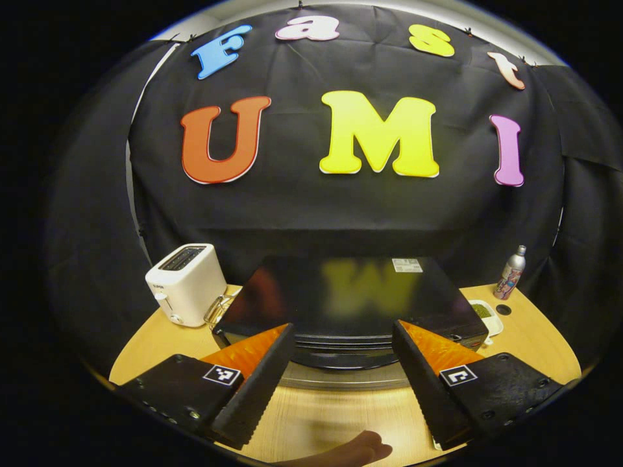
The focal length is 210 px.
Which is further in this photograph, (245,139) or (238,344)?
(245,139)

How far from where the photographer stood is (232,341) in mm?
192

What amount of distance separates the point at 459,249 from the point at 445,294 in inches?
16.16

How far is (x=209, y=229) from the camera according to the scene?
586 mm

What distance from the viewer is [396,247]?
53.7cm

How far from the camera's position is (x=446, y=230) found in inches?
19.77

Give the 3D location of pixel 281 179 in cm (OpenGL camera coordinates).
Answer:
(-8.1, 16.0, -52.5)

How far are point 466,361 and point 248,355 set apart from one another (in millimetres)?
114

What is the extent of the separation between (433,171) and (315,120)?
0.354 metres

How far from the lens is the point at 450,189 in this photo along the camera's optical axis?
0.466 metres

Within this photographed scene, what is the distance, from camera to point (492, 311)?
316 millimetres

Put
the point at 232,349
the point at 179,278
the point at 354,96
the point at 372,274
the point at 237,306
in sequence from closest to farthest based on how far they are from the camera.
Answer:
the point at 232,349
the point at 237,306
the point at 372,274
the point at 179,278
the point at 354,96

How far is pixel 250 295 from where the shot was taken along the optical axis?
0.256 metres

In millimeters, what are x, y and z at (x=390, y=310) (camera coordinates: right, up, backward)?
(86, -99, -207)

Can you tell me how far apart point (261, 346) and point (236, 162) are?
540 mm

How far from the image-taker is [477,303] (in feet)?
1.181

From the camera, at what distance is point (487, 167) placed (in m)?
0.417

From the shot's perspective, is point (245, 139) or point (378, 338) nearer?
point (378, 338)

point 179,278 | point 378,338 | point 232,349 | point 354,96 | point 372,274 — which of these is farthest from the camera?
point 354,96

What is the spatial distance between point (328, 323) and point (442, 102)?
0.685 meters

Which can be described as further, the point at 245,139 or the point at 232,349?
the point at 245,139

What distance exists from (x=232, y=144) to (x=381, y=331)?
23.38 inches

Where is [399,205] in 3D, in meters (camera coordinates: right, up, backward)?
(0.229, 0.086, -0.505)
